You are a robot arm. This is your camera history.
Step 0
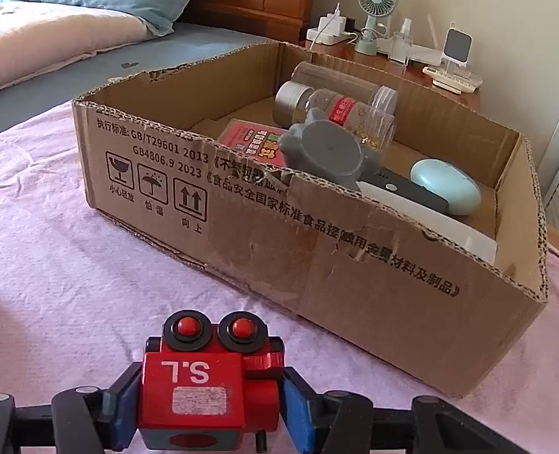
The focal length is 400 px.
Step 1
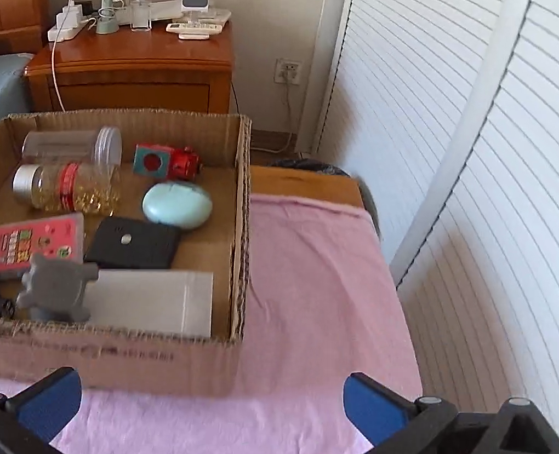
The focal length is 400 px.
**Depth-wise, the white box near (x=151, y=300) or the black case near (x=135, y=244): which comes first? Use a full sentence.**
From the camera's viewpoint, the closer of the white box near (x=151, y=300) and the black case near (x=135, y=244) is the white box.

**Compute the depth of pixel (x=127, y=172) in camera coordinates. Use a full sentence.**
Pixel (x=127, y=172) sits 0.388 m from the camera.

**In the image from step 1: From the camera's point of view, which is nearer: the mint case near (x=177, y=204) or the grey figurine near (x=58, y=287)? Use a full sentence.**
In the depth comparison of the mint case near (x=177, y=204) and the grey figurine near (x=58, y=287), the closer one is the grey figurine.

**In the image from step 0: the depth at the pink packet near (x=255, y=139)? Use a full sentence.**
Relative to the camera, the pink packet near (x=255, y=139) sits at a depth of 0.287 m.

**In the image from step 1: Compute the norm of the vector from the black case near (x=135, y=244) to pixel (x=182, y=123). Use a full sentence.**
Between the black case near (x=135, y=244) and pixel (x=182, y=123), the distance is 0.141 m.

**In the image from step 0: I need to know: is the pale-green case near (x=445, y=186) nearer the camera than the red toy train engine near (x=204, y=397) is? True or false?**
false

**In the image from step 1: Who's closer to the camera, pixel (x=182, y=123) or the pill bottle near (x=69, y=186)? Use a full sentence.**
When pixel (x=182, y=123) and the pill bottle near (x=69, y=186) are compared by distance to the camera, the closer is the pill bottle near (x=69, y=186).

